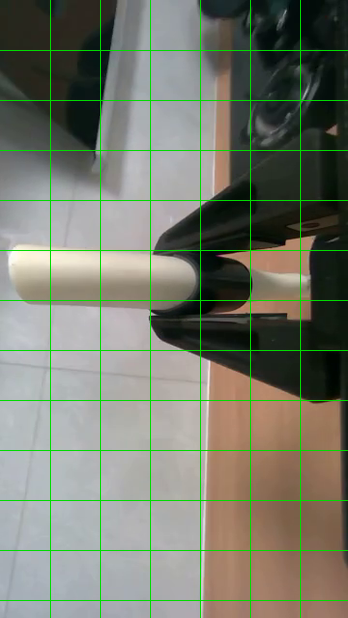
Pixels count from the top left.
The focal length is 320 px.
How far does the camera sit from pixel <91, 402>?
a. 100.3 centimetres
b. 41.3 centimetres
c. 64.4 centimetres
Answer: c
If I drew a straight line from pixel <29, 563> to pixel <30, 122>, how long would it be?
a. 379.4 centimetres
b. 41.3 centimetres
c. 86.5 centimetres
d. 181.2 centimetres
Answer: c
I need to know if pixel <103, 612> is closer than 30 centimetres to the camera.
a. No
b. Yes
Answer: a
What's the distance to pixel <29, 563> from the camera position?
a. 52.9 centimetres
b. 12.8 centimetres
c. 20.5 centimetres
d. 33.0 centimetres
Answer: a
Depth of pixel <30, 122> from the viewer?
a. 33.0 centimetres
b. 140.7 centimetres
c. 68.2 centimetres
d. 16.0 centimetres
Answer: c
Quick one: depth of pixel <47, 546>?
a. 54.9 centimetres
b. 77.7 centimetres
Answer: a
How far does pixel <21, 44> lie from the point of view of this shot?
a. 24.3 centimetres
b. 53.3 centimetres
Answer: b
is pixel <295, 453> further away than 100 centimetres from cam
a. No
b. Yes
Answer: a
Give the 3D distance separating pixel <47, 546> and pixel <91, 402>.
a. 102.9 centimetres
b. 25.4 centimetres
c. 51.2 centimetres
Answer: b
